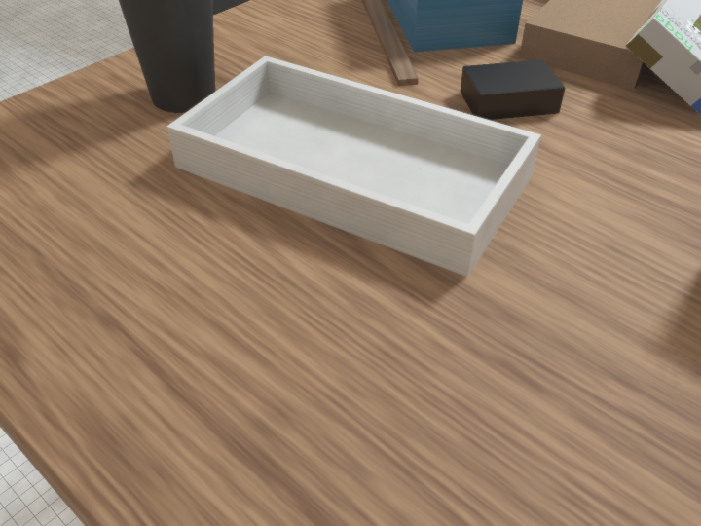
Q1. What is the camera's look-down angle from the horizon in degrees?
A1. approx. 43°

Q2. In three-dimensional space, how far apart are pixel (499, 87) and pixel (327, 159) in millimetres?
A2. approx. 140 mm

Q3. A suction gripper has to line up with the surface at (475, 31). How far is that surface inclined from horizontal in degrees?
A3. approx. 90°

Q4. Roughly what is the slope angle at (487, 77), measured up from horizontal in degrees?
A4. approx. 0°

